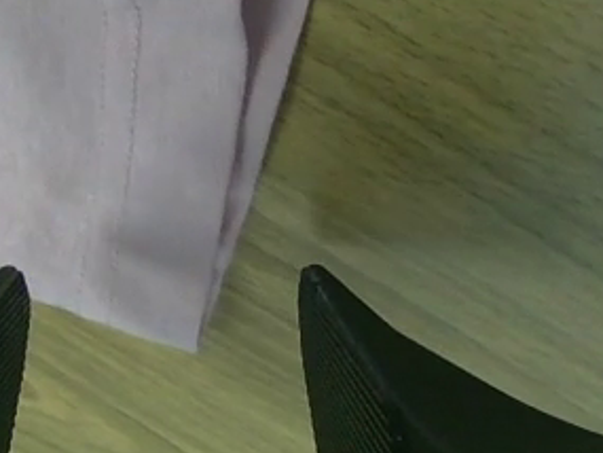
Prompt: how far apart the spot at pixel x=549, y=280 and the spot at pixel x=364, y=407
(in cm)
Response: 7.4

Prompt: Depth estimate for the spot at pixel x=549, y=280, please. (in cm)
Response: 15.8

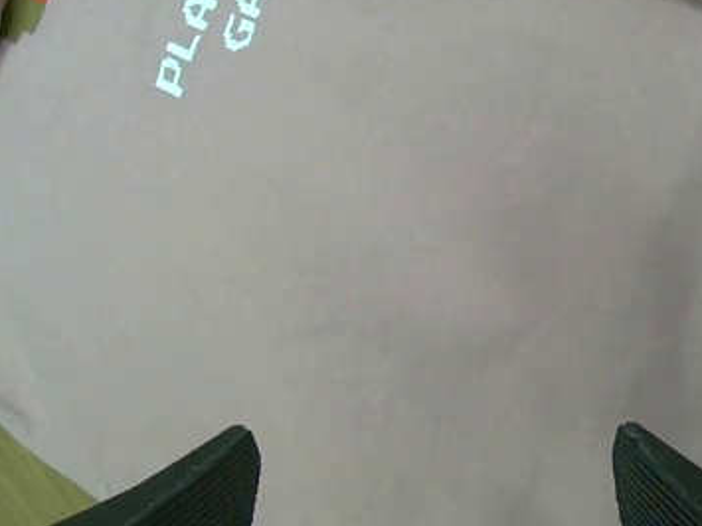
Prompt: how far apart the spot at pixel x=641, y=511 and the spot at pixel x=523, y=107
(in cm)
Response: 15.5

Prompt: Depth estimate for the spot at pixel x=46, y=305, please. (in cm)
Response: 34.3

